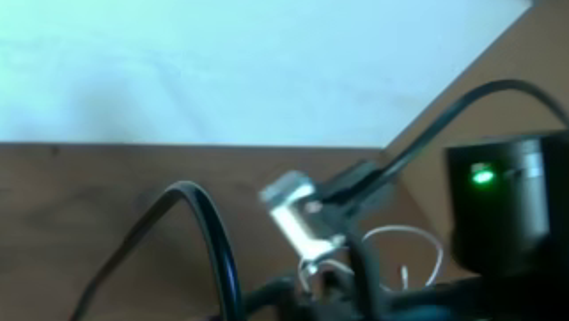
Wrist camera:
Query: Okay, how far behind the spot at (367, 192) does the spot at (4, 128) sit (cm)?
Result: It's 33.6 cm farther away.
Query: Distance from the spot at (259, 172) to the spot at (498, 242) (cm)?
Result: Roughly 59.9 cm.
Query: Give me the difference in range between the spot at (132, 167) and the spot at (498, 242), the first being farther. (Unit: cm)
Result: Estimated 44.0 cm.
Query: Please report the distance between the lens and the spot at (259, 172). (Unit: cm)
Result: Maybe 85.7 cm.
